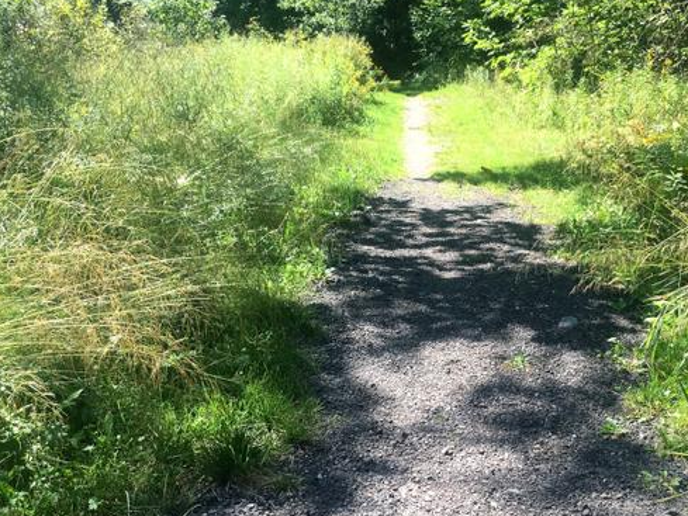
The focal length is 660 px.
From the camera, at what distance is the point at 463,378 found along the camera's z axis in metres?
3.91

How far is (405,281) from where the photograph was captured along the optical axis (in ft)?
18.3

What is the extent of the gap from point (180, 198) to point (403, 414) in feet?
7.31

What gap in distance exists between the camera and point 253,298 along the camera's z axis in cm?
446

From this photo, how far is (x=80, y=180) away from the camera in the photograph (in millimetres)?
4301

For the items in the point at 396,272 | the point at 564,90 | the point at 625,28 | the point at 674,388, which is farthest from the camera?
the point at 564,90

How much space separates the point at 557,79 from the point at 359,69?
5.91 metres

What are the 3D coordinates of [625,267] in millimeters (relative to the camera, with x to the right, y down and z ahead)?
(2194, 75, 5024)

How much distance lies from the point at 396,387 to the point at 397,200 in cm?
464

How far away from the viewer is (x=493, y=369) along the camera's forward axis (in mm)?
4002

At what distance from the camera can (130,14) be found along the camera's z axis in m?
10.3

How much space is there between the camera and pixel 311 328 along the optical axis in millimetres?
4574

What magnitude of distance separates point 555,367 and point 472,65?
19141 mm

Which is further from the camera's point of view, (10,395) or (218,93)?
(218,93)

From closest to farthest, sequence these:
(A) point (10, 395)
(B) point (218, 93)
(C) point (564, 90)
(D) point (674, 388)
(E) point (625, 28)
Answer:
(A) point (10, 395), (D) point (674, 388), (B) point (218, 93), (E) point (625, 28), (C) point (564, 90)

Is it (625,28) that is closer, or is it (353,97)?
(625,28)

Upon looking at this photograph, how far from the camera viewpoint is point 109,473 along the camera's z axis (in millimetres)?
2831

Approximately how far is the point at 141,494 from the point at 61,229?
1730mm

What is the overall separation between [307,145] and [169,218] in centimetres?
383

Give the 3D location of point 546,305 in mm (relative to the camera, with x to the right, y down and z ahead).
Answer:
(1510, 356, 4835)

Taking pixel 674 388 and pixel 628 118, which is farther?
pixel 628 118

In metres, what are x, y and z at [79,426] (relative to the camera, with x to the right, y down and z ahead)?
(-1.21, 0.78, 3.12)

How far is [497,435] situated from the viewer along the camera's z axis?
10.9ft
